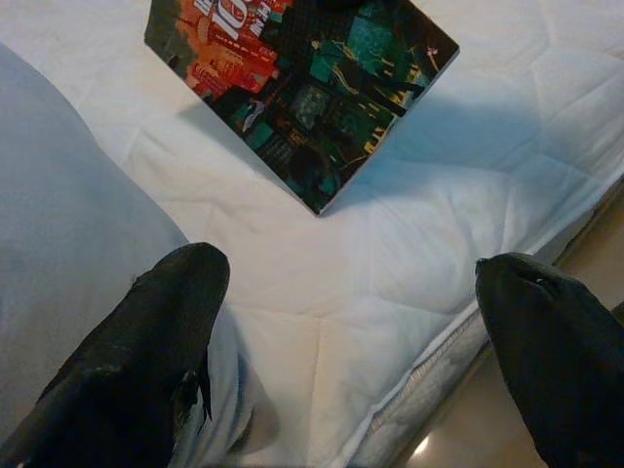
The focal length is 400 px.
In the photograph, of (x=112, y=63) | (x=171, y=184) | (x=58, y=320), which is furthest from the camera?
(x=112, y=63)

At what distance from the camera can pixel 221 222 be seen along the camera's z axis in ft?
1.028

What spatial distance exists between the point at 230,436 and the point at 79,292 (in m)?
0.140

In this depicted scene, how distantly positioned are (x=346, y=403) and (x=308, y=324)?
2.22 inches

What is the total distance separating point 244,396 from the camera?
0.790ft

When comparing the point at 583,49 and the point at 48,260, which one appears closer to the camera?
the point at 48,260

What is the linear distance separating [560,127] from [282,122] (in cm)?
24.5

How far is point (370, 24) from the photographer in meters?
0.227

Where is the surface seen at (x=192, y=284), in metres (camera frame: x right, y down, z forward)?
(-0.026, 0.010, 0.082)

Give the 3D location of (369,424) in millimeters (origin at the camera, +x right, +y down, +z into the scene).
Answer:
(37, 133, 277)

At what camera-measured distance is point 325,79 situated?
25.7 cm

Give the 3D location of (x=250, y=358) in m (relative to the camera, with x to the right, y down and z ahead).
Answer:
(-0.044, 0.081, 0.261)

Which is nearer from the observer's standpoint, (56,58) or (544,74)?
(544,74)

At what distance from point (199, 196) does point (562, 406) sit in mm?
303

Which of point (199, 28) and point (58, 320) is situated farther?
point (199, 28)

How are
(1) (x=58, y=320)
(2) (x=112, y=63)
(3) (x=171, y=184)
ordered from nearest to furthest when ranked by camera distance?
1. (1) (x=58, y=320)
2. (3) (x=171, y=184)
3. (2) (x=112, y=63)

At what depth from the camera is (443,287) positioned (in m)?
0.295

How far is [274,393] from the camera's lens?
0.833 ft

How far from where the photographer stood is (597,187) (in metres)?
0.364

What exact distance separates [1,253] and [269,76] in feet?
0.689

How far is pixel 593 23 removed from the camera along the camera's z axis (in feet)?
1.264

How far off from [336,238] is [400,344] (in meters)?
0.088

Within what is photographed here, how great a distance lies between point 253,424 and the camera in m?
0.247
